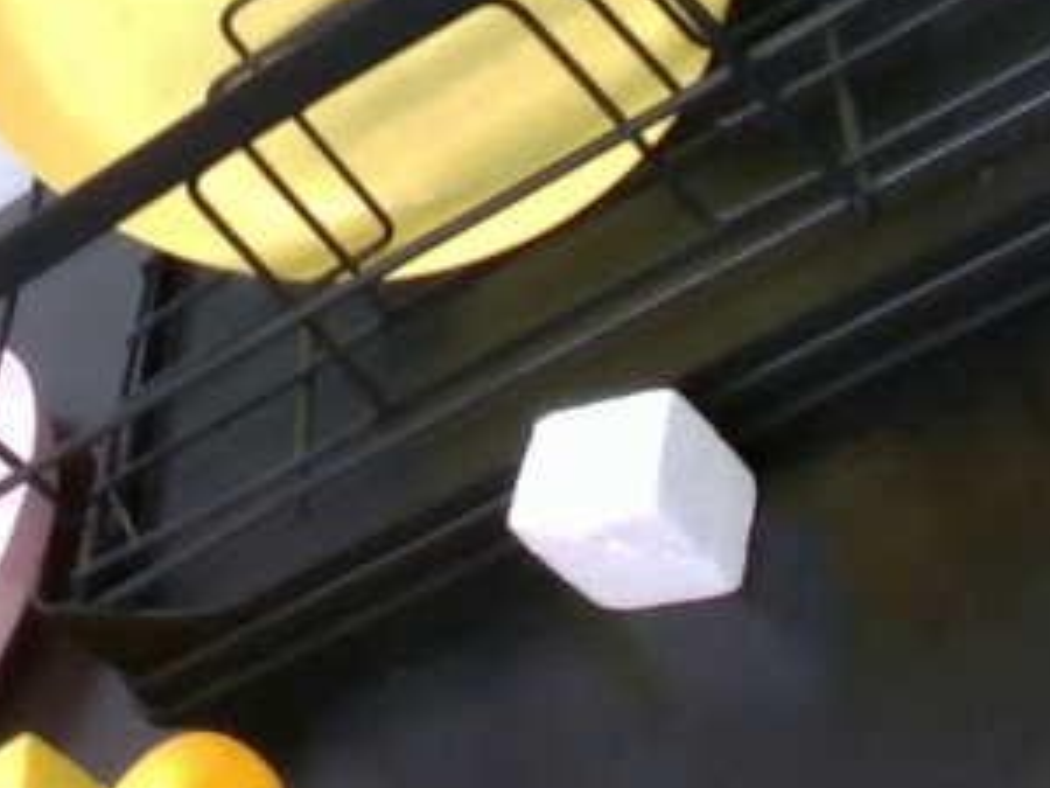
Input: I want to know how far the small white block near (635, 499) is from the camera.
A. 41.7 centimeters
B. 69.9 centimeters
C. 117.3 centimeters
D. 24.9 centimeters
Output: A
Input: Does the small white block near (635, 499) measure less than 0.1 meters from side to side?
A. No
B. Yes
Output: B
